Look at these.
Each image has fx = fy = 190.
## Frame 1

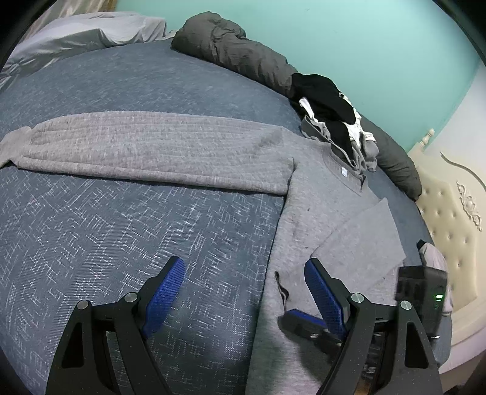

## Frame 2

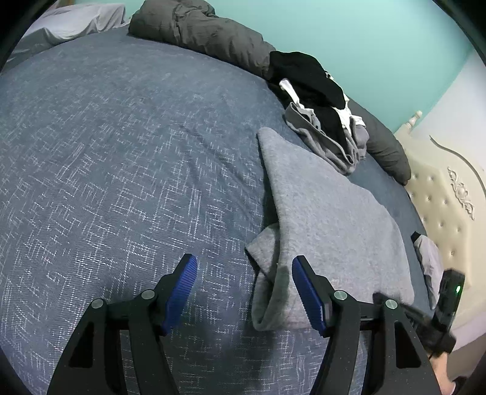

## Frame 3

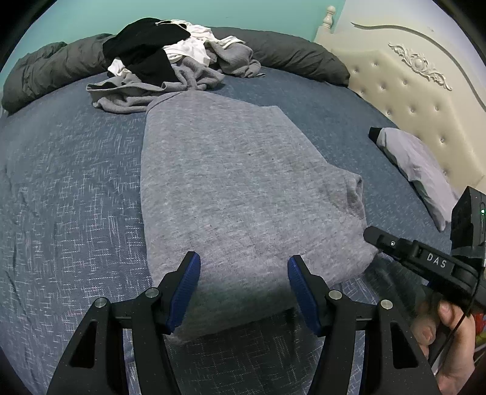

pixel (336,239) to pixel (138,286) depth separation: 2.2 centimetres
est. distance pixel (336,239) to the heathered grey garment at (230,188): 10.6 centimetres
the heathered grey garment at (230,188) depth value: 16.0 centimetres
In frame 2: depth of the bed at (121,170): 14.3 centimetres
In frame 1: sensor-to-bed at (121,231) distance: 14.1 centimetres
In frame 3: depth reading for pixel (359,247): 15.5 centimetres
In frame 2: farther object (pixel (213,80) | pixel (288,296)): Pixel (213,80)
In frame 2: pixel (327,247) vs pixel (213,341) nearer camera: Pixel (213,341)
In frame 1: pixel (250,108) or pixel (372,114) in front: Pixel (250,108)
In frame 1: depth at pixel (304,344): 14.0 centimetres
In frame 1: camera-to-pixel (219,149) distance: 26.2 centimetres
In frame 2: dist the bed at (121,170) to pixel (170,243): 8.3 centimetres
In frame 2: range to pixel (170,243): 13.7 centimetres
